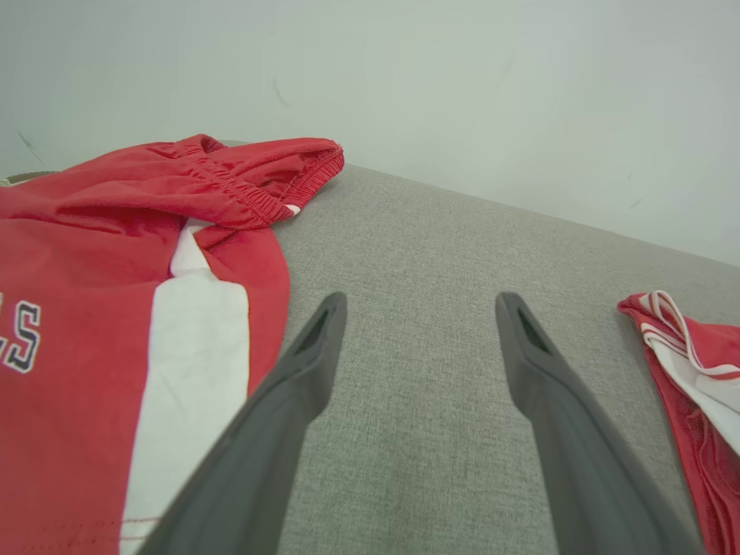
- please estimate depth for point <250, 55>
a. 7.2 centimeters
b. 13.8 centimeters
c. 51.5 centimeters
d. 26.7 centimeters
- c
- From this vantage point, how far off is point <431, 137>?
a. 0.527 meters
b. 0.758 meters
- a
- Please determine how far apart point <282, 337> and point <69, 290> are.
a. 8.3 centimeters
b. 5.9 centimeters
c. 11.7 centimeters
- a
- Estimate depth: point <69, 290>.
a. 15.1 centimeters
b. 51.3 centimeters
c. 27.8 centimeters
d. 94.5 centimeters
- a
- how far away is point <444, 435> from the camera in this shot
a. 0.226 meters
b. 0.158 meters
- b
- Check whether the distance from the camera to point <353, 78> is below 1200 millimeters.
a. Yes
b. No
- a
